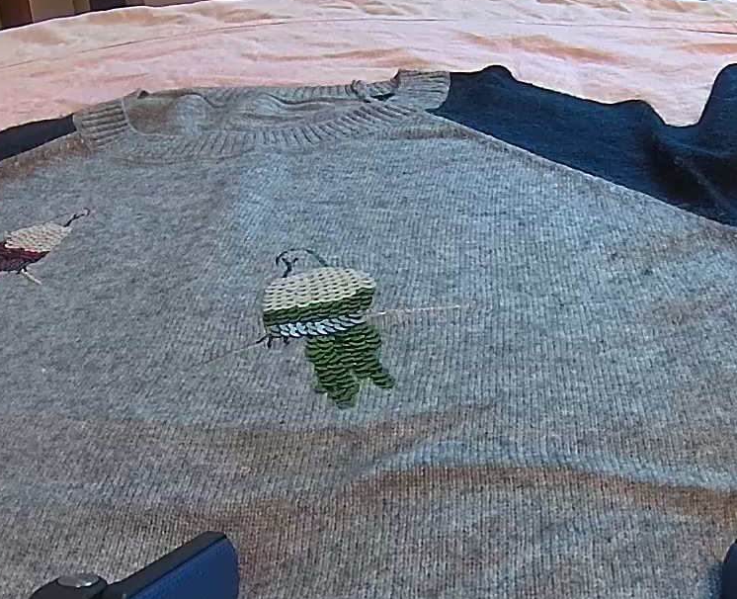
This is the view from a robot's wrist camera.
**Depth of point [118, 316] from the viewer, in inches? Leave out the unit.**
8.7

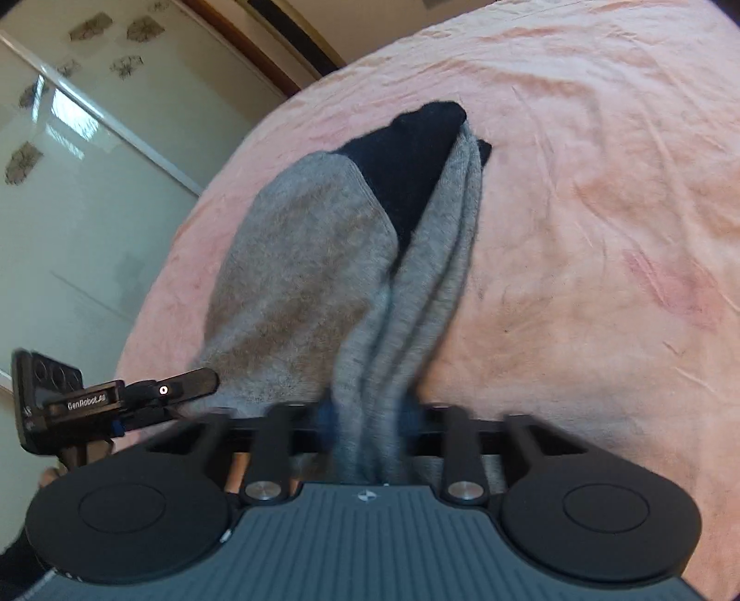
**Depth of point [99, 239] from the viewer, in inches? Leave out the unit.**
26.9

